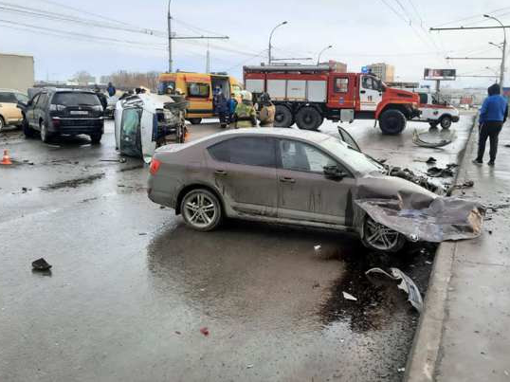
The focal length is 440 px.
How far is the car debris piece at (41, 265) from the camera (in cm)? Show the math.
Edge pixels: (31, 265), (52, 265)
Real size ~ 22.0 cm
Apparent size = 52 - 31 = 21 px
Distance from the camera = focal length * real size / apparent size = 440 * 22.0 / 21 = 461.0 cm
